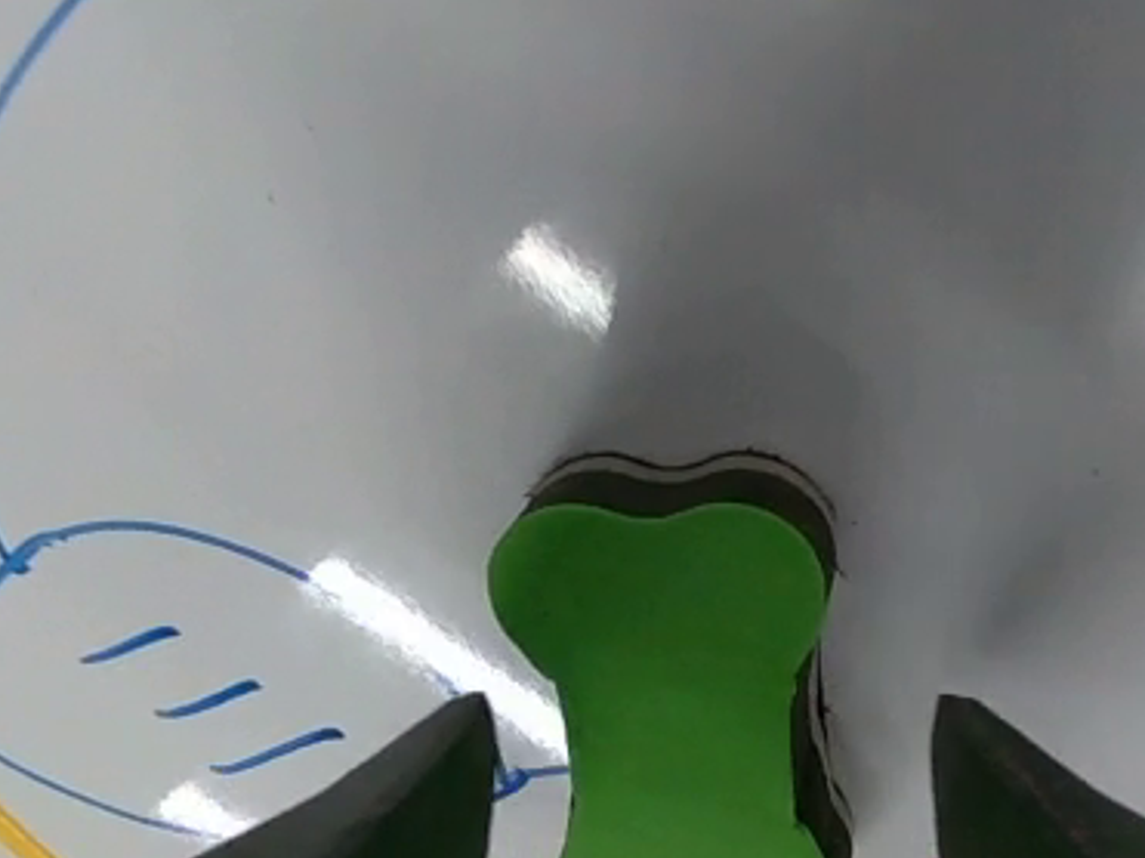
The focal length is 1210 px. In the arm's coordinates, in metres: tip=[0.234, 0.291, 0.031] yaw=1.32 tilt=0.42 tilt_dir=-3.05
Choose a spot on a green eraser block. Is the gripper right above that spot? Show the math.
Green eraser block: at (665, 594)
Going straight down, the gripper lands at: (710, 723)
Offset right in the image: about -0.005 m
Offset up in the image: about 0.018 m
Image right, in the arm's axes = (cos(yaw), sin(yaw)) = (cos(1.32), sin(1.32)) = (0.248, 0.969)
Image up, in the arm's axes = (-sin(yaw), cos(yaw)) = (-0.969, 0.248)
Move = offset right * image right + offset up * image up = -0.005 * (0.248, 0.969) + 0.018 * (-0.969, 0.248) = (-0.019, 0.000) m
New position = tip + move = (0.234, 0.291) + (-0.019, 0.000) = (0.215, 0.291) m
Length of the move = sqrt((-0.019)^2 + 0.000^2) = 0.019 m
Lined up (within 0.02 m)? 0.019 < 0.02, so yes
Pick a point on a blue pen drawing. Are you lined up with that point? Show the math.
Blue pen drawing: at (20, 557)
Going straight down, the gripper lands at: (710, 723)
Offset right in the image: about -0.103 m
Offset up in the image: about 0.009 m
Image right, in the arm's axes = (cos(yaw), sin(yaw)) = (cos(1.32), sin(1.32)) = (0.248, 0.969)
Image up, in the arm's axes = (-sin(yaw), cos(yaw)) = (-0.969, 0.248)
Move = offset right * image right + offset up * image up = -0.103 * (0.248, 0.969) + 0.009 * (-0.969, 0.248) = (-0.034, -0.098) m
New position = tip + move = (0.234, 0.291) + (-0.034, -0.098) = (0.200, 0.193) m
Length of the move = sqrt((-0.034)^2 + (-0.098)^2) = 0.104 m
Lined up (within 0.02 m)? 0.104 >= 0.02, so no
